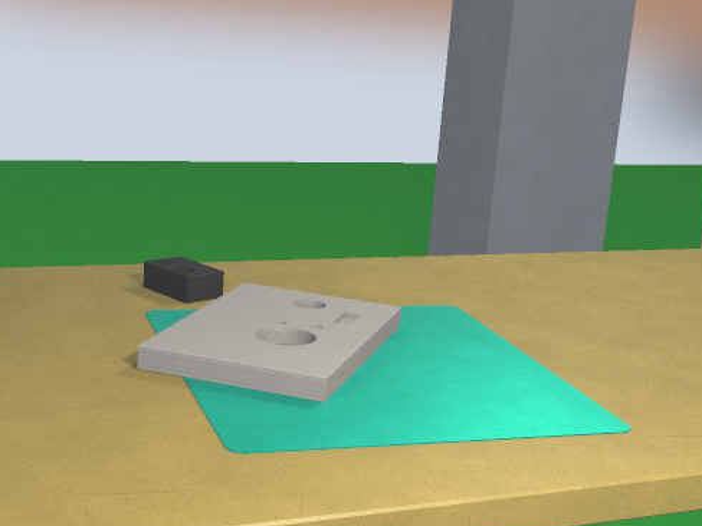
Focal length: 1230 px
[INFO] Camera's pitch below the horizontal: 14°
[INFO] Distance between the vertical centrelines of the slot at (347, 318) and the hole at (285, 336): 80 millimeters
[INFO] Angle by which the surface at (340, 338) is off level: 0°
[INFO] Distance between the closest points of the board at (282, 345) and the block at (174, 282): 24 millimeters
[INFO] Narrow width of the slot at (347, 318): 15 millimeters
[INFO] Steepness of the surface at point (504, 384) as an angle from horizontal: 0°
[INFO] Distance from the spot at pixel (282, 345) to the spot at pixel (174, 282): 206 millimeters
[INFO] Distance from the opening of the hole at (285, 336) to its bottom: 14 millimeters
